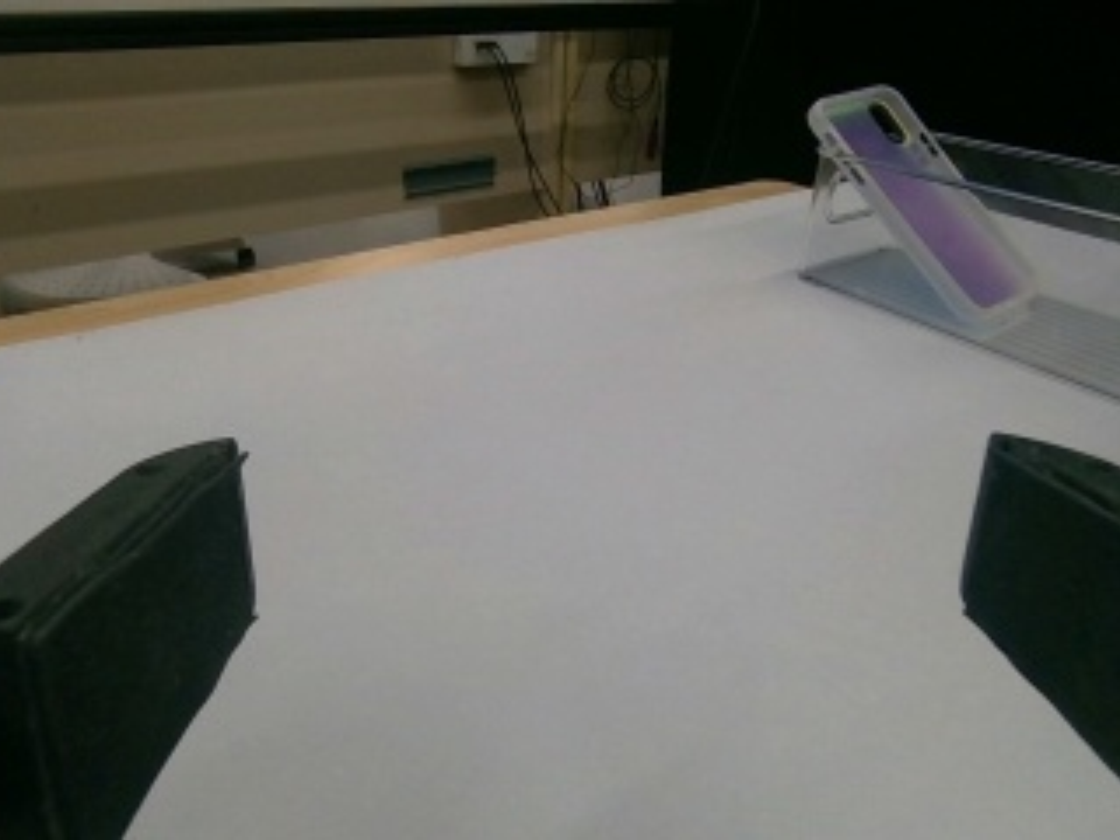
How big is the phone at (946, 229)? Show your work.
Actual size: about 15.2 cm
Endpoints: (842, 96), (1015, 316)
Size in the image = sqrt((1015 - 842)^2 + (316 - 96)^2) = 280 px
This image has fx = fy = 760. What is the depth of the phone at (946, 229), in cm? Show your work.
Distance from the camera = focal length * actual size / size in the image = 760 * 15.2 / 280 = 41.3 cm
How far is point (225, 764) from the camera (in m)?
0.172
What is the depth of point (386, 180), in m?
1.504
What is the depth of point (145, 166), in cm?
126.2
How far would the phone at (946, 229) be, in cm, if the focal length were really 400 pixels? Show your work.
Distance from the camera = focal length * actual size / size in the image = 400 * 15.2 / 280 = 21.7 cm
